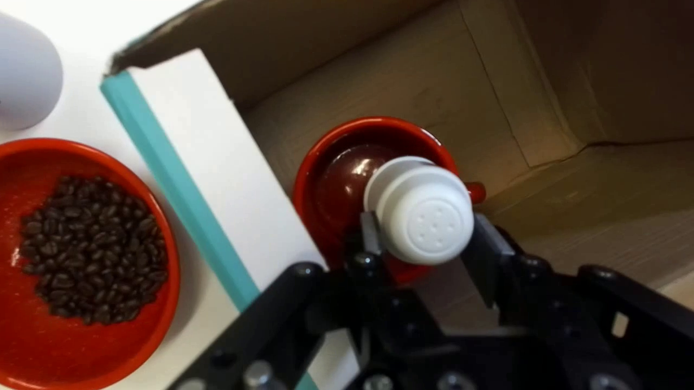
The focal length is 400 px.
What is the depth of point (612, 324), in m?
0.118
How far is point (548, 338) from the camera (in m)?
0.088
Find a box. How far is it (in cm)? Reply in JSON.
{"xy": [548, 92], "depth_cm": 28.5}
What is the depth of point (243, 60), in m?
0.192
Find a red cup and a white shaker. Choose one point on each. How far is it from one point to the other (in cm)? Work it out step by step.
Red cup: at (379, 138), depth ≈ 22.3 cm
White shaker: at (30, 58), depth ≈ 26.0 cm
Gap across the image ≈ 23.2 cm
Depth gap = 26.0 - 22.3 = 3.7 cm
Straight-line distance = √(gap across the image² + depth gap²) = √(23.2² + 3.7²) = 23.5 cm
